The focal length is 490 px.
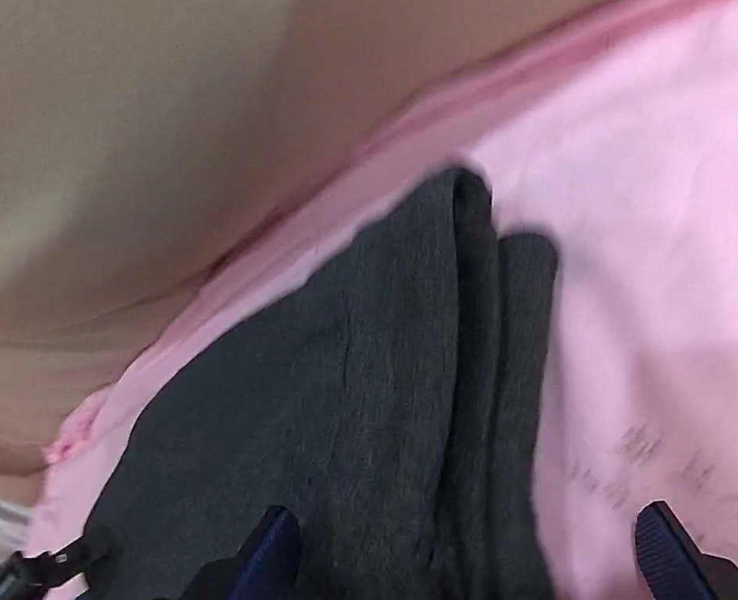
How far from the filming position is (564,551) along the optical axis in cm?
12.1

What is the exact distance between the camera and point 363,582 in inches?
4.86

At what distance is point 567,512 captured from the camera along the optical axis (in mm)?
127

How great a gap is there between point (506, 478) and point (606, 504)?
0.03m

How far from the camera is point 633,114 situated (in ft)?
0.59

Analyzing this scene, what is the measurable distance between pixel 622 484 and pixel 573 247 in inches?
3.69

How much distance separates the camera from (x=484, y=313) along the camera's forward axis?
156mm

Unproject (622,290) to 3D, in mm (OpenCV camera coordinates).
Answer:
(86, -5, 151)

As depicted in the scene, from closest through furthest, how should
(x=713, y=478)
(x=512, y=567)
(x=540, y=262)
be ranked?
(x=713, y=478), (x=512, y=567), (x=540, y=262)

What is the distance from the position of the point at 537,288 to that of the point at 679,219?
5.9 cm

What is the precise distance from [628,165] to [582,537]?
0.14 meters

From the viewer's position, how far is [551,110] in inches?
8.64

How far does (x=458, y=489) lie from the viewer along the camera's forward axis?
13.8 centimetres

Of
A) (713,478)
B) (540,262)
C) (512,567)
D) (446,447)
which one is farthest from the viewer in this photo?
(540,262)

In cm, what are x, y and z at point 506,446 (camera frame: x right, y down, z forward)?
(4.2, 4.5, 14.1)

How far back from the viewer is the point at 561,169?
199 millimetres

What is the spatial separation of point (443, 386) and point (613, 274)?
2.89 inches

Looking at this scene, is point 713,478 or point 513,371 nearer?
point 713,478

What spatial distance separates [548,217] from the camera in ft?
0.63

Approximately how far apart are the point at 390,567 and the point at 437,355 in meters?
0.07

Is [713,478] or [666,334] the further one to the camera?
[666,334]

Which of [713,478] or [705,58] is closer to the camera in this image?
[713,478]

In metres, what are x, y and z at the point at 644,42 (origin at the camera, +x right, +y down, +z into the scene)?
(0.130, -0.140, 0.197)
